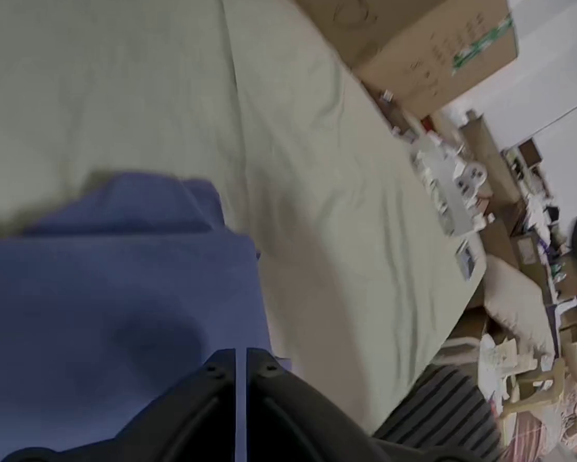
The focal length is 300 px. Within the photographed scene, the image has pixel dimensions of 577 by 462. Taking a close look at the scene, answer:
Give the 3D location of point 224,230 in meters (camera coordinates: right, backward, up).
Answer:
(-0.046, -0.213, 0.000)

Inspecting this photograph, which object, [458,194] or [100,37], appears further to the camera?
[458,194]

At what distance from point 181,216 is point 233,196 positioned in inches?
2.59

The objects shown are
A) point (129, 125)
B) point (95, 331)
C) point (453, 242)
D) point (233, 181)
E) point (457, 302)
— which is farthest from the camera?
point (453, 242)

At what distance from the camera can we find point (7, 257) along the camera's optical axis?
9.8cm

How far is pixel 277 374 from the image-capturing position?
0.278 ft

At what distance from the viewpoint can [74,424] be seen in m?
0.094

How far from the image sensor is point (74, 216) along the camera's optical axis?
138mm

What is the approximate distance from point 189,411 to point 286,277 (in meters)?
0.183

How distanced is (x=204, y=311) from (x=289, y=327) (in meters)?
0.086

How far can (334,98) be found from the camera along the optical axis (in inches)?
19.18

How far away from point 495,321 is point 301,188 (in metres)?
1.179

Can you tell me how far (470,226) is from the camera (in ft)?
2.144

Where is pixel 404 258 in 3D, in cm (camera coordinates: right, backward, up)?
(17.2, -42.0, -4.1)

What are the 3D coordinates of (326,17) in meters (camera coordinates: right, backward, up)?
(0.129, -0.695, 0.593)

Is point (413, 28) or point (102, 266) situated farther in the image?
point (413, 28)

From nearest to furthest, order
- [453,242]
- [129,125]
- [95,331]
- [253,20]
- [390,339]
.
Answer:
[95,331] → [129,125] → [390,339] → [253,20] → [453,242]

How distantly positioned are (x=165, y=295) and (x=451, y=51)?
91.0 centimetres

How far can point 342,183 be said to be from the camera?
1.228ft

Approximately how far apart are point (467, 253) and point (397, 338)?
0.543 metres

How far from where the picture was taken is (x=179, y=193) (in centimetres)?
18.4

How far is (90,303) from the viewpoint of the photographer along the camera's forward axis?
12.1cm

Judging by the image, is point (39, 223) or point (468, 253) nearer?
point (39, 223)
